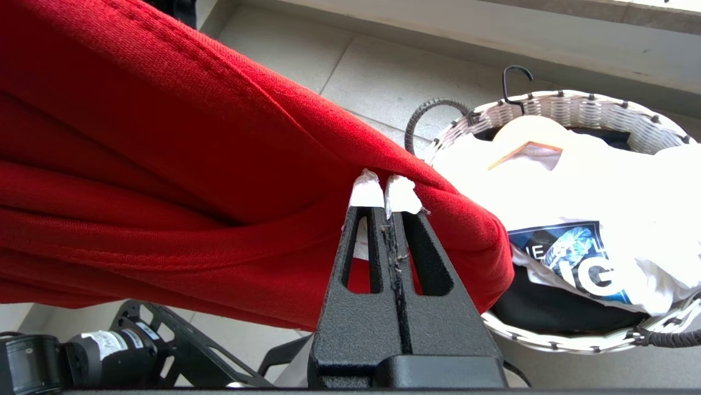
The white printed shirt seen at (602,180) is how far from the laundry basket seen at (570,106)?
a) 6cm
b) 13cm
b
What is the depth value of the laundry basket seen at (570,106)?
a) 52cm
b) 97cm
a
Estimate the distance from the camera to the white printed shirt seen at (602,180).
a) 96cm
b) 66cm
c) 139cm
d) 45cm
d
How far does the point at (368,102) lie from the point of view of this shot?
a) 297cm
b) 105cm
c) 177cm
b
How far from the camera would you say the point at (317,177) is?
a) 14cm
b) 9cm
a
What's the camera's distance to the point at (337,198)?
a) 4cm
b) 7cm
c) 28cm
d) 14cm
d
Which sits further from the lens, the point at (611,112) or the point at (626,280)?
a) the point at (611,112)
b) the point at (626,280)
a
